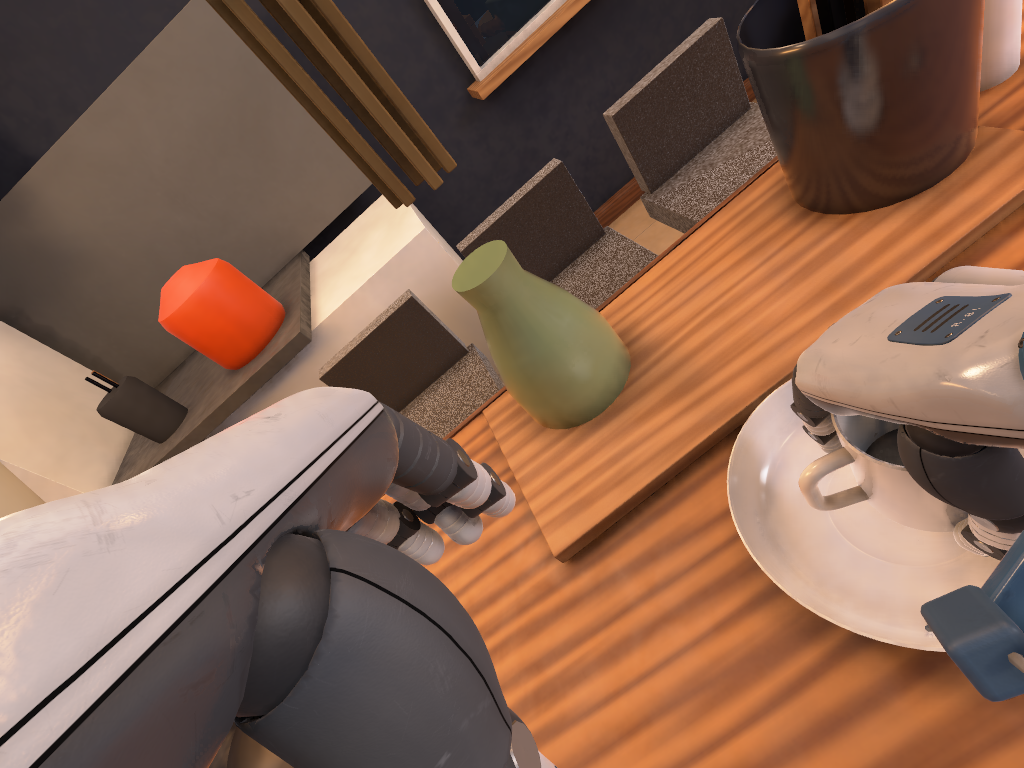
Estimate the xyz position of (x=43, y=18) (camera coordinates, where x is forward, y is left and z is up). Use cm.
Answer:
(167.3, 154.4, 120.4)

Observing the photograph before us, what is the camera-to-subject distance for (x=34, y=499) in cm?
83.1

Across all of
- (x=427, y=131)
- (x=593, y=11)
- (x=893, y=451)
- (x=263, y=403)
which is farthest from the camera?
(x=593, y=11)

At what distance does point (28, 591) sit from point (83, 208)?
2.338m

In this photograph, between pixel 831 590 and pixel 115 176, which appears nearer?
pixel 831 590

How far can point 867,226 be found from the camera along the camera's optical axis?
558 mm

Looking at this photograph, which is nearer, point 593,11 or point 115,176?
point 115,176

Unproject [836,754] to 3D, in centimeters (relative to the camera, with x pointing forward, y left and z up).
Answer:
(35.0, -22.4, -25.6)

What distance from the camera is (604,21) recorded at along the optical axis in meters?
2.222

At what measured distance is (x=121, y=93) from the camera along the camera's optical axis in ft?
5.446

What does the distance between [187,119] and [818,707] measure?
7.350ft

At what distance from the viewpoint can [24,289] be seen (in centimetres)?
185.2

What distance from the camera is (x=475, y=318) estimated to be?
1.759m

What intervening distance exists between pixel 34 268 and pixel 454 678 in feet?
8.123

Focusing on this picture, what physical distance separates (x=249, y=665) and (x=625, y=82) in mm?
2789

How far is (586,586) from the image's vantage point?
0.529m

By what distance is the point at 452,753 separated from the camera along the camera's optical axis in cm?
10.0

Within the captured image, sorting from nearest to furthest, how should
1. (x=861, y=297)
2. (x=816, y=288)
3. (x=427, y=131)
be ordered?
(x=427, y=131) → (x=861, y=297) → (x=816, y=288)

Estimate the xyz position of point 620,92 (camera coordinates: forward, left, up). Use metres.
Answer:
(2.402, -0.513, 1.379)

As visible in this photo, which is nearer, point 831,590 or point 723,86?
point 831,590

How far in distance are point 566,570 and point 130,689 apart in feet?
1.731

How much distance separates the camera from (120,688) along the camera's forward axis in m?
0.063

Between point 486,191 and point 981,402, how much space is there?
244.6 cm
